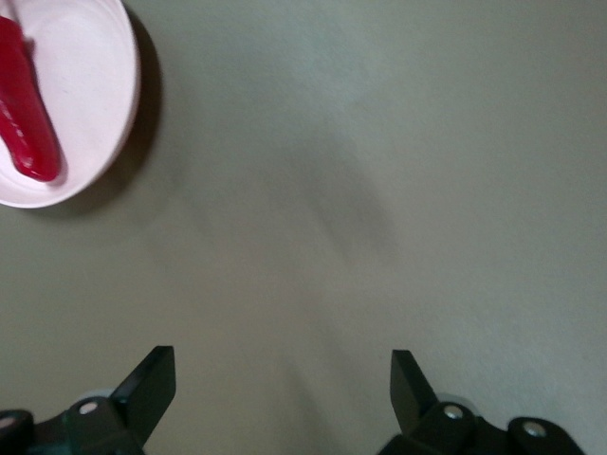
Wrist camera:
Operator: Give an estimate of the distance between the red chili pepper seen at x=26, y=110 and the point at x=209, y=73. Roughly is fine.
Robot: 15 cm
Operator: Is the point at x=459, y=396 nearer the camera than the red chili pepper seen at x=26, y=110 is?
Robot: yes
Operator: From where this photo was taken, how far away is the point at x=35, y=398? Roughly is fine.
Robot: 32 cm
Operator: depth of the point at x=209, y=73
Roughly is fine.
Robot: 27 cm
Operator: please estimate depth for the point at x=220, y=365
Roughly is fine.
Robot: 28 cm
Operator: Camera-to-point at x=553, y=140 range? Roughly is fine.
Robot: 22 cm
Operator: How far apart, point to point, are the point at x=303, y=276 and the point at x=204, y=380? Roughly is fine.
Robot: 11 cm
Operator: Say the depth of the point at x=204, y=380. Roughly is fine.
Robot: 28 cm
